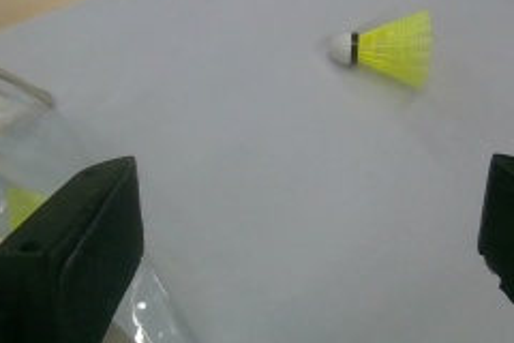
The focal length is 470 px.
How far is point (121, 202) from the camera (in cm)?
8.8
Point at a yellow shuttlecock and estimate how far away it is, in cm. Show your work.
Position in the image: (392, 50)
Edge pixels: (330, 49), (431, 49)
Span in the image = 431 - 330 = 101 px
True span ≈ 8.1 cm
Distance from the camera = focal length · true span / span in the image = 470 · 8.1 / 101 = 37.7 cm
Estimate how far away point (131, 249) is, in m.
0.093
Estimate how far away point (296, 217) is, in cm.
34.1
